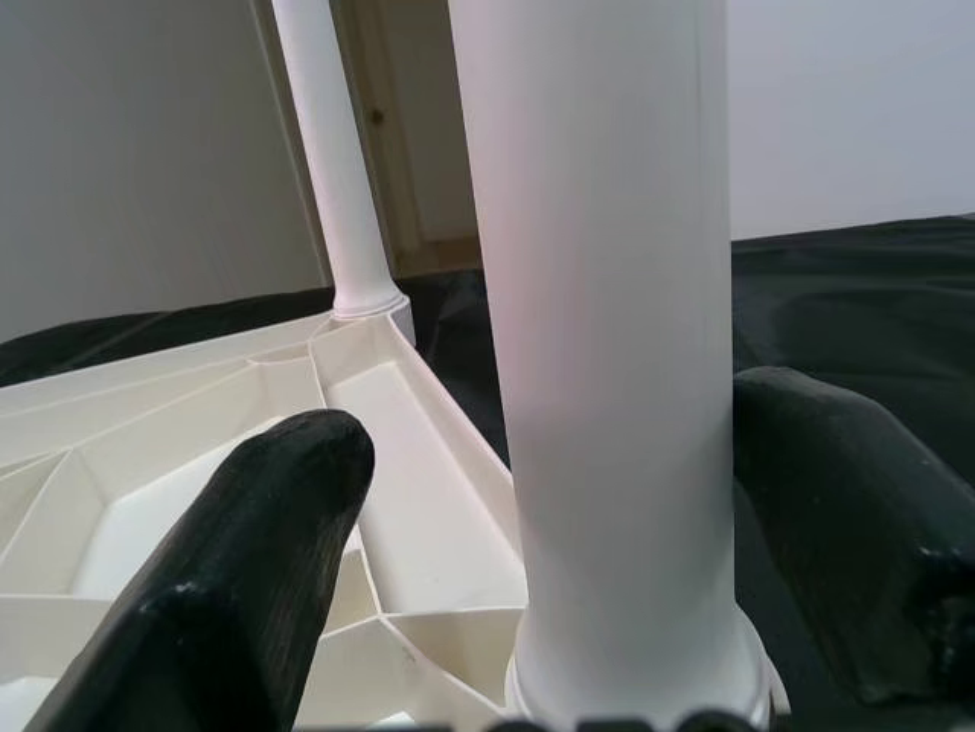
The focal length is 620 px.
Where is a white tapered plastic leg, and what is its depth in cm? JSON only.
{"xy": [594, 99], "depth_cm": 6.9}
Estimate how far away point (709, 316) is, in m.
0.08
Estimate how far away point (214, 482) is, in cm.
7.3
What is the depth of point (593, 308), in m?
0.08
